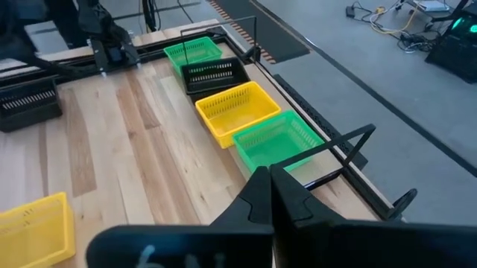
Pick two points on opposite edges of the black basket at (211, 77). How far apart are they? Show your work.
Physical span ~ 16.2 cm
Edges: (184, 85), (241, 63)
Apparent span = sqrt((241 - 184)**2 + (85 - 63)**2) = 61 px
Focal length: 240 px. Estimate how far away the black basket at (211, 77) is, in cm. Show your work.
Distance from the camera = focal length * physical span / apparent span = 240 * 16.2 / 61 = 63.7 cm
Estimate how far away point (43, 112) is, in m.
0.607
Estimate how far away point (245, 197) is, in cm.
7.4
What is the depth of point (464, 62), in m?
2.142
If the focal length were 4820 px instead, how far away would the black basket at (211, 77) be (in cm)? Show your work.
Distance from the camera = focal length * physical span / apparent span = 4820 * 16.2 / 61 = 1280.1 cm
